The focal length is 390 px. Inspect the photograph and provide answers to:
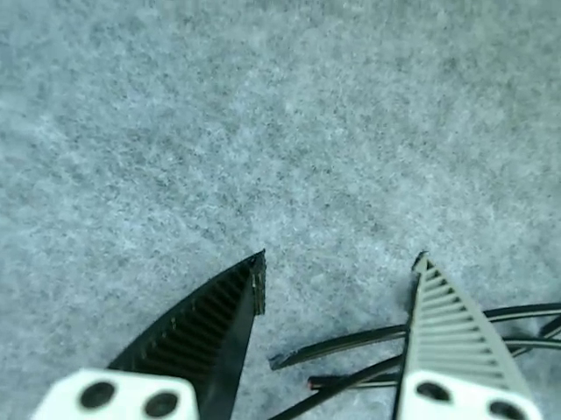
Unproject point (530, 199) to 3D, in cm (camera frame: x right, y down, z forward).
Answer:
(9.1, -0.4, 14.4)

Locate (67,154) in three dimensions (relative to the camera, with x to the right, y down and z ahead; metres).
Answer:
(-0.063, -0.017, 0.118)

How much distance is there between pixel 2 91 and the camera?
11.3 centimetres

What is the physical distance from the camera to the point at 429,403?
7.1cm

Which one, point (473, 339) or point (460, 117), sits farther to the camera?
point (460, 117)

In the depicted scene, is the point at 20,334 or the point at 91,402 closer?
the point at 91,402

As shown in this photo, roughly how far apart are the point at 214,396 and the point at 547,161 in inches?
5.40

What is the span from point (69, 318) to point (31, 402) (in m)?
0.03

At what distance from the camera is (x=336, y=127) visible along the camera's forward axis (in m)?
0.13

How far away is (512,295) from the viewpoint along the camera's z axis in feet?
0.49

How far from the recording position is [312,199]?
5.16 inches

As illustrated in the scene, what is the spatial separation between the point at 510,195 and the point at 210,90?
11.0 cm

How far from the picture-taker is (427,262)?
0.388 feet

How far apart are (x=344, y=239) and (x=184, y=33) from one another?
0.08 m

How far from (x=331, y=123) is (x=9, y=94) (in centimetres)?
9.5

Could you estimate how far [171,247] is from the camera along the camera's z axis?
127 millimetres

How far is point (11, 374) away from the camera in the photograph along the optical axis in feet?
0.41

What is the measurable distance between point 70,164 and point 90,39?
36mm

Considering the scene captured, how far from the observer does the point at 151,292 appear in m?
0.13

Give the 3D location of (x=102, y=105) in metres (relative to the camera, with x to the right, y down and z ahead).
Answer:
(-0.052, -0.031, 0.117)

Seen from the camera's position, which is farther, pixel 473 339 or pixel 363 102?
pixel 363 102
